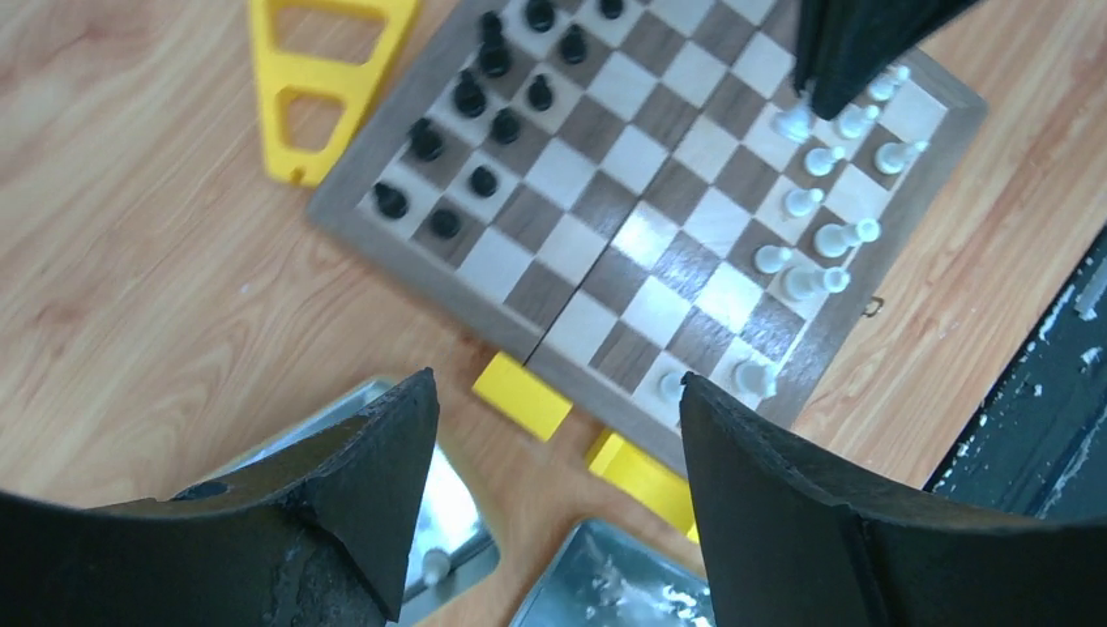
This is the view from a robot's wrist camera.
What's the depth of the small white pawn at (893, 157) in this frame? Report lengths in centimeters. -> about 32.4 centimeters
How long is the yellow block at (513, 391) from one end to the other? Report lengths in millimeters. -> about 49 millimeters
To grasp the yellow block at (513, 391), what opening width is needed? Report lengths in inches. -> about 1.0 inches
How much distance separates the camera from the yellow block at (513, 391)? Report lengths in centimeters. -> about 30.4 centimeters
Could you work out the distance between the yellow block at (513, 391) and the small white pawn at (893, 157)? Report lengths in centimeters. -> about 25.6 centimeters
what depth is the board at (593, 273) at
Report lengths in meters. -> about 0.309 meters
